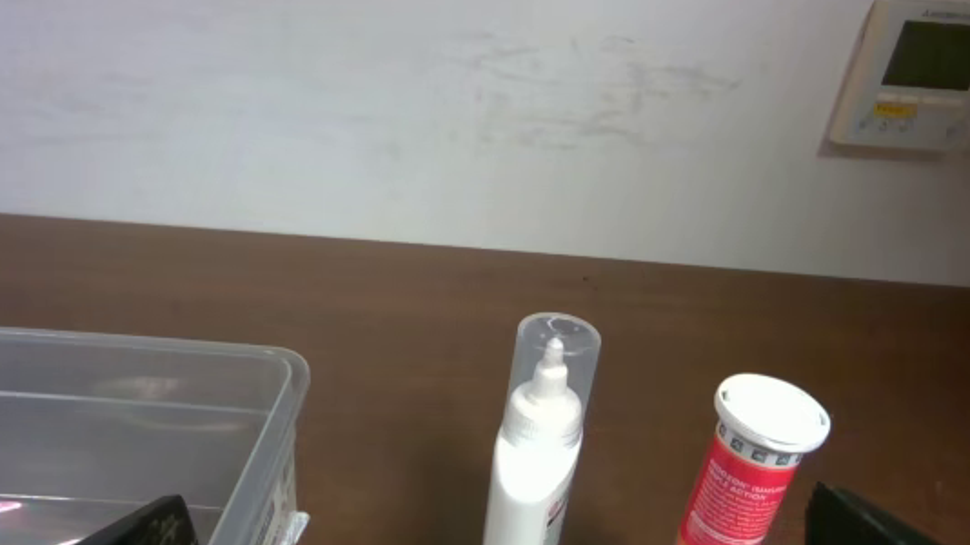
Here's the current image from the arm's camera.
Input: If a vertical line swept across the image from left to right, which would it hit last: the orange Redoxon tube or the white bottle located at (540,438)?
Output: the orange Redoxon tube
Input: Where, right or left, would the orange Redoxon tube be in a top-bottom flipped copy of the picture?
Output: right
